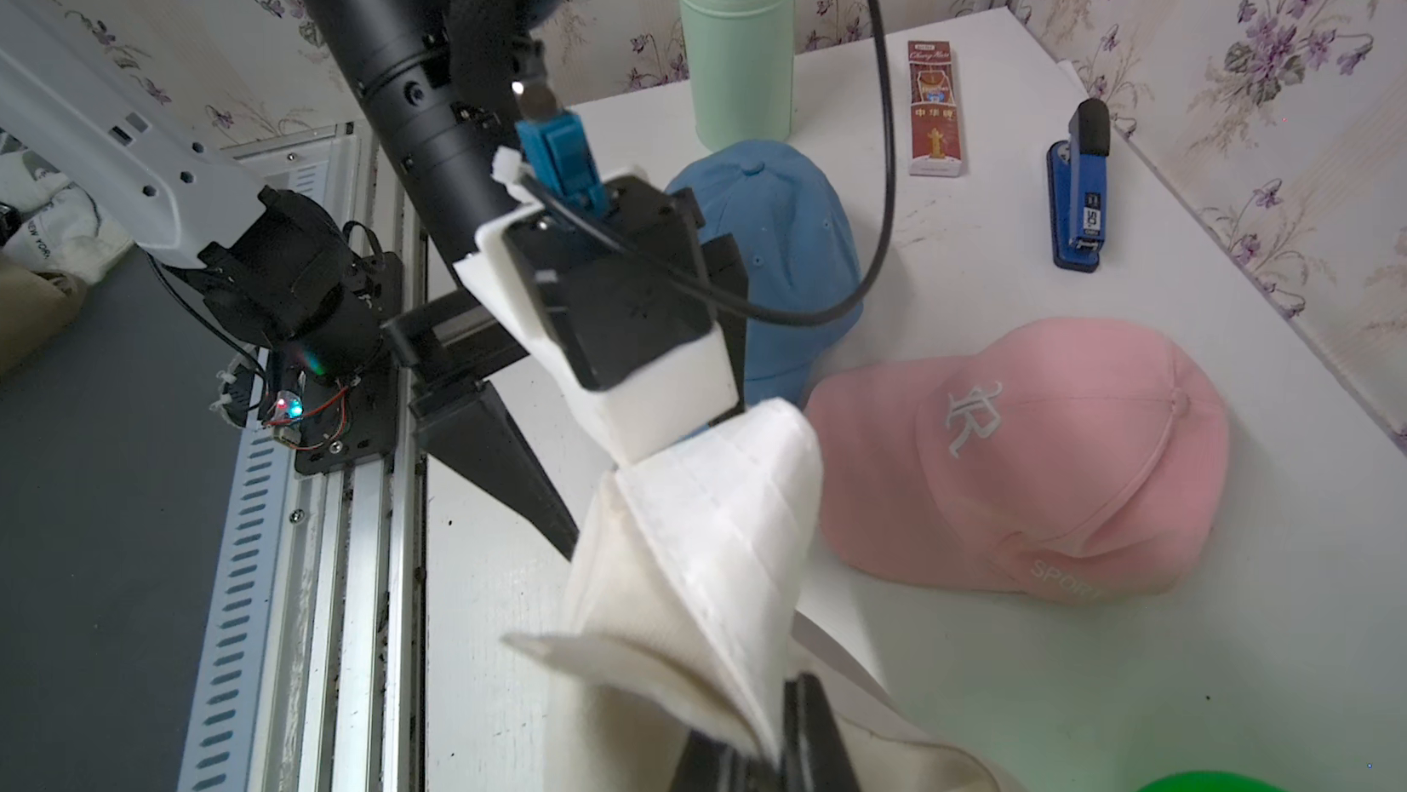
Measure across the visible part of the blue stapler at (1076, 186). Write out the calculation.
Actual size ~ 15.0 cm
Edges: (1073, 269), (1080, 104)
Size in the image = sqrt((1080 - 1073)**2 + (269 - 104)**2) = 165 px
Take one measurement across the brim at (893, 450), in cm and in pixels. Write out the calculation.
Actual size ~ 15.3 cm
Edges: (875, 366), (924, 585)
Size in the image = sqrt((924 - 875)**2 + (585 - 366)**2) = 224 px
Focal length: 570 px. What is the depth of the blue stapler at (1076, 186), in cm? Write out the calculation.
Depth = focal length * actual size / size in the image = 570 * 15.0 / 165 = 51.8 cm
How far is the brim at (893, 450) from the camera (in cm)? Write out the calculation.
Depth = focal length * actual size / size in the image = 570 * 15.3 / 224 = 38.9 cm
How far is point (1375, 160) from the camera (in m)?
0.43
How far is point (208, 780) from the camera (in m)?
0.35
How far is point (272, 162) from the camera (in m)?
0.62
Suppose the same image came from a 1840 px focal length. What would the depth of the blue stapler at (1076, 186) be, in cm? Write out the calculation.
Depth = focal length * actual size / size in the image = 1840 * 15.0 / 165 = 167.3 cm
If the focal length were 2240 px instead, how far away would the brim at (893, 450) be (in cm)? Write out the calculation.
Depth = focal length * actual size / size in the image = 2240 * 15.3 / 224 = 153.0 cm
